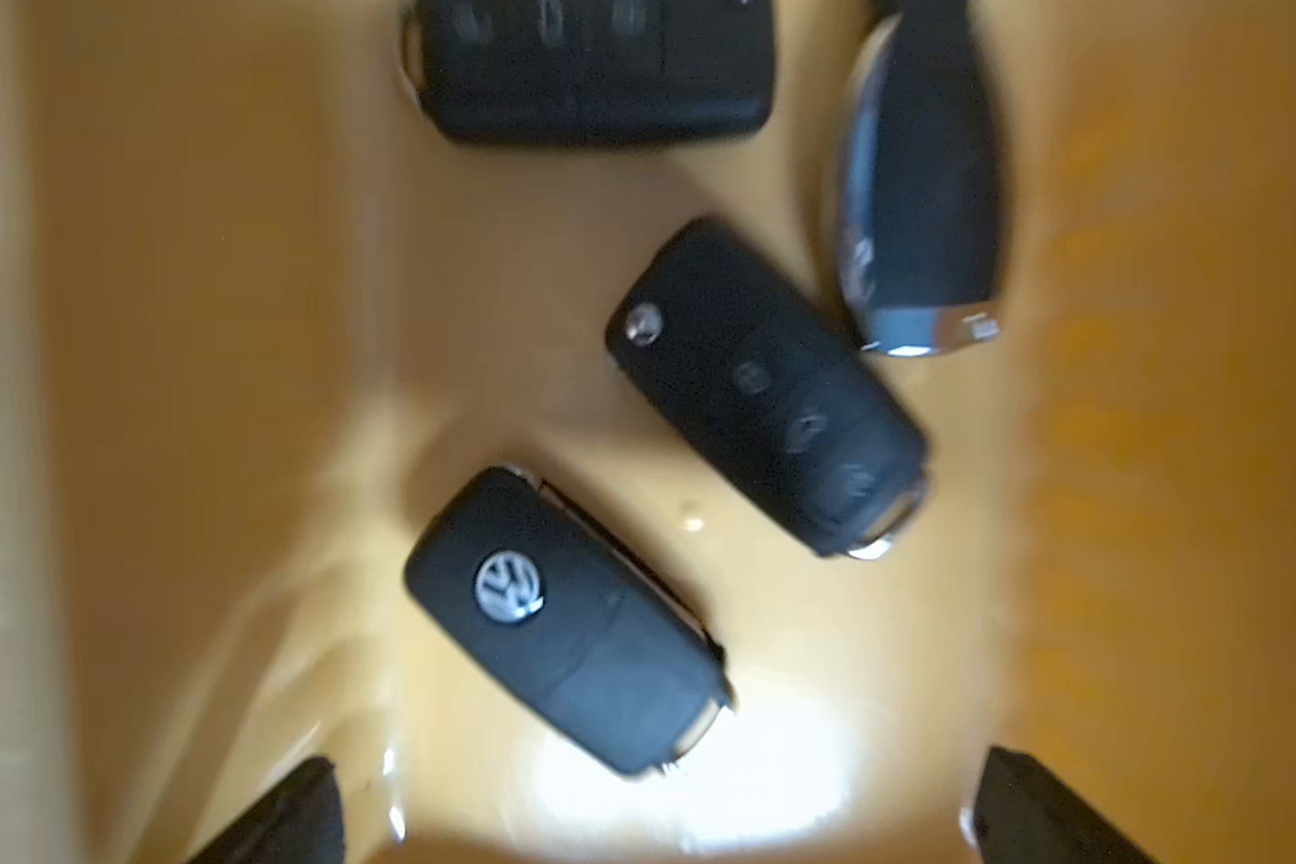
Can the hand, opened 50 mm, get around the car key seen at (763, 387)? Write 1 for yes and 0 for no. 1
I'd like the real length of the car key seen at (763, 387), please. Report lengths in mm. around 72 mm
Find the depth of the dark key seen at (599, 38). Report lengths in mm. I'd estimate 123 mm.
